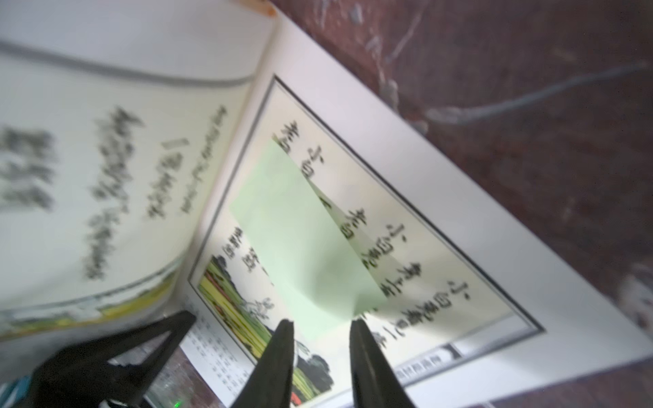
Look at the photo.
how far away is the pale green paper sticky note from the camera in this shot
In cm, please.
11
real length of the pale green paper sticky note, in cm?
8
